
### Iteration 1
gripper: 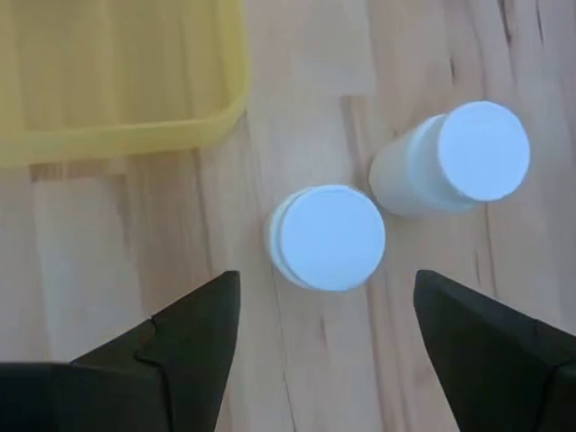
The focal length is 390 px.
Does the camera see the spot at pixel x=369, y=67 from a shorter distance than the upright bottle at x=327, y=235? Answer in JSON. {"result": false}
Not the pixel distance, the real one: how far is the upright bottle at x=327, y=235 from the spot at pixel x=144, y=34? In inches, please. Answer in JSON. {"result_in": 5.6}
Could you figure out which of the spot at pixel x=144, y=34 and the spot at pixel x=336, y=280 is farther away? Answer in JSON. {"result": "spot at pixel x=144, y=34"}

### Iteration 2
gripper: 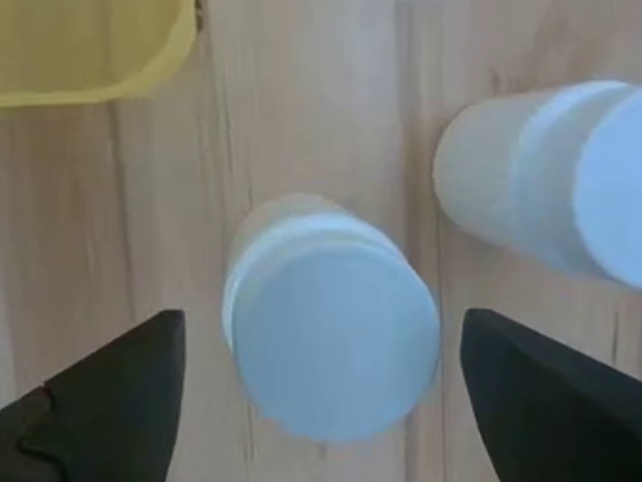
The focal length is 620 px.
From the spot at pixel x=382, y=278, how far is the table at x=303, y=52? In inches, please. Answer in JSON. {"result_in": 3.3}
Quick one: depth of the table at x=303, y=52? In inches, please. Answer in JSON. {"result_in": 6.5}
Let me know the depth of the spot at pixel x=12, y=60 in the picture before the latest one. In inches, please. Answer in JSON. {"result_in": 7.4}
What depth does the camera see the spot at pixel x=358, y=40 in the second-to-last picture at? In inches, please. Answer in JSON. {"result_in": 8.1}
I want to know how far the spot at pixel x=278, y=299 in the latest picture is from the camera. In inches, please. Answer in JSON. {"result_in": 4.0}
